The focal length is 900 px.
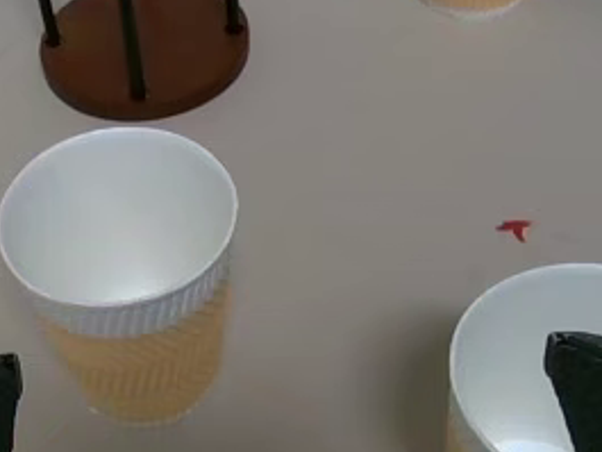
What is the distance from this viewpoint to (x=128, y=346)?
247 mm

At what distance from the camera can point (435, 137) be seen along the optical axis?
38.5 centimetres

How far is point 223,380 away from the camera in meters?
0.311

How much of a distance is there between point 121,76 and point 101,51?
2.2 cm

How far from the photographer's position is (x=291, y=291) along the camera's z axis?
335 mm

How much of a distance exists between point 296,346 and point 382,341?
30mm

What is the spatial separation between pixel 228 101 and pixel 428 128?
87 mm

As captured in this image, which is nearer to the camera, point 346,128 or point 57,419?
point 57,419

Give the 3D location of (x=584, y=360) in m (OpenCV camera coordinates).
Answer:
(0.031, 0.015, 0.102)

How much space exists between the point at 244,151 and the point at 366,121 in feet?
0.177

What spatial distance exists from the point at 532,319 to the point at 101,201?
0.132 metres

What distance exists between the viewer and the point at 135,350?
0.250 m

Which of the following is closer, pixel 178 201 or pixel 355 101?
pixel 178 201

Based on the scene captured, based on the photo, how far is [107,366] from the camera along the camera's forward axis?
257 millimetres

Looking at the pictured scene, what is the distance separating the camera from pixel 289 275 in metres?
0.339

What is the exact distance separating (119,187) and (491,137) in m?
0.173

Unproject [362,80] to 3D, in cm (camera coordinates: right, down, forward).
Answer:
(2.6, -6.4, 40.7)

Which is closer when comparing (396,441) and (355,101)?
(396,441)

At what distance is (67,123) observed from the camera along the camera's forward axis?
390mm

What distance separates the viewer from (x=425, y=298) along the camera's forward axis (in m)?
0.334

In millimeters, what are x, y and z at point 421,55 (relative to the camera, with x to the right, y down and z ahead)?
(53, -76, 417)
